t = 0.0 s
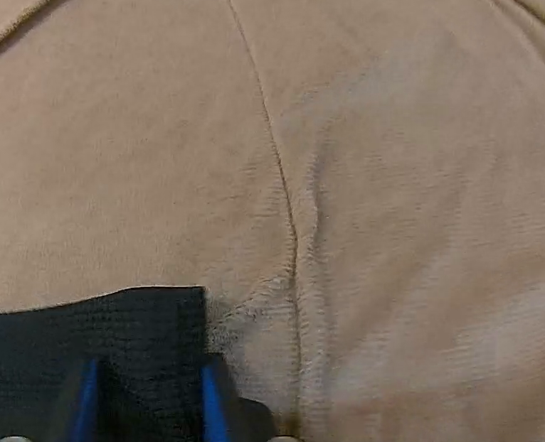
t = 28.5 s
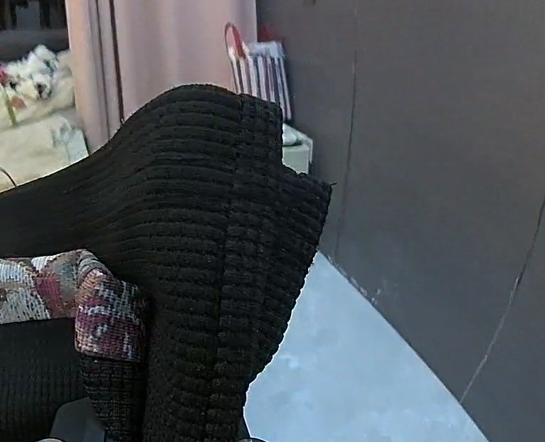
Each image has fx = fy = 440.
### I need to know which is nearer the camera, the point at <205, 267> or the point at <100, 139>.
point at <205, 267>

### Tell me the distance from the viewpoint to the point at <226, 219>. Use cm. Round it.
8

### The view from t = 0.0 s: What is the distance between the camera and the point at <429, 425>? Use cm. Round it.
12

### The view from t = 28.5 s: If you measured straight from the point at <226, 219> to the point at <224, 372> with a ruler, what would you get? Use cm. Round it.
3

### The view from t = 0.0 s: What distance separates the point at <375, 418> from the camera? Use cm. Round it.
13

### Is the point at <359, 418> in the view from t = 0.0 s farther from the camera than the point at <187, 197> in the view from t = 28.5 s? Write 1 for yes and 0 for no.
1

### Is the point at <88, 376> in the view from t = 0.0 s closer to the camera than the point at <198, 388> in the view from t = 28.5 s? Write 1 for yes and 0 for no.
0

